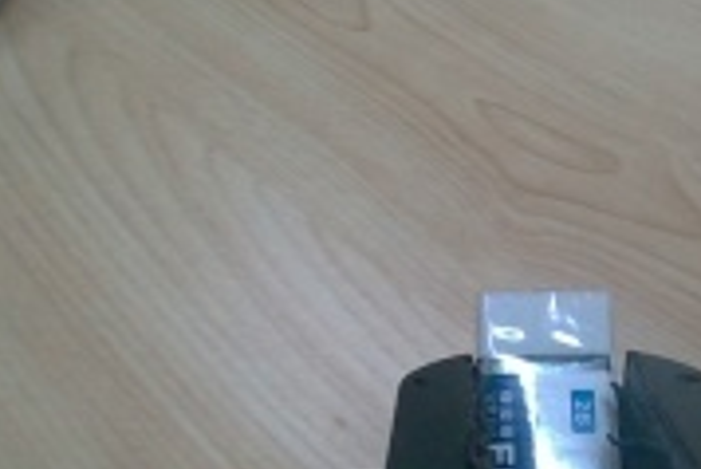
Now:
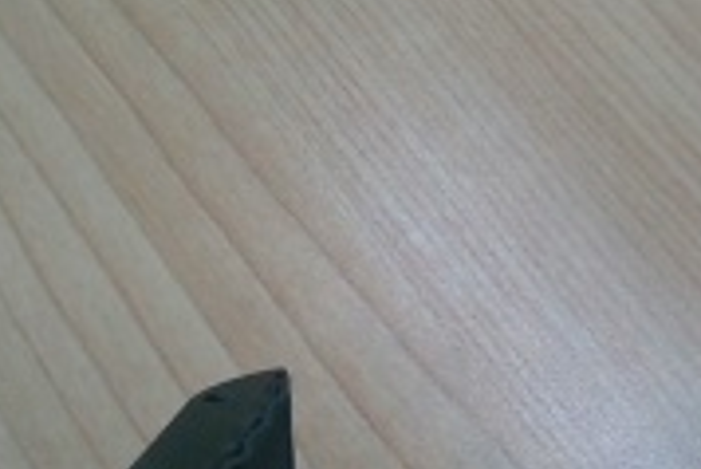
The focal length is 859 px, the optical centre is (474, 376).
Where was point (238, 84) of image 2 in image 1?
out of view
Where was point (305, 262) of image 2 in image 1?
out of view
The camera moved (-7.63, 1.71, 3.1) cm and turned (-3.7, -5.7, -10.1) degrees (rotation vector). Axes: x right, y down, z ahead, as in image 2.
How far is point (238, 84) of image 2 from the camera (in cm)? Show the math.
Match in image 1: out of view, so can't triangulate
Estimated depth ≈ 15.6 cm
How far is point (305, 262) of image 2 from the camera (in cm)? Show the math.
Match in image 1: out of view, so can't triangulate
Estimated depth ≈ 14.0 cm
